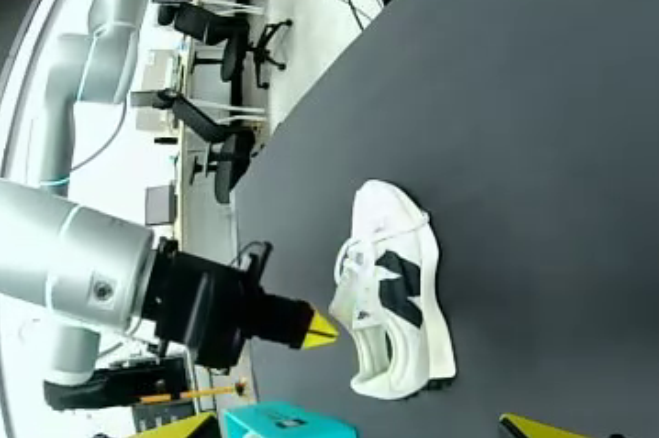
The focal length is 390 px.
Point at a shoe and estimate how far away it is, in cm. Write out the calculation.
Position in the image: (386, 266)
Endpoints: (370, 182), (402, 396)
Apparent size = √((402 - 370)² + (396 - 182)²) = 216 px
Real size ≈ 27.7 cm
Depth = focal length · real size / apparent size = 390 · 27.7 / 216 = 50.0 cm
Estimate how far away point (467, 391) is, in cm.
44.9
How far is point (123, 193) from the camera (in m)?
3.012
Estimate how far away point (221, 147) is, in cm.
284.5
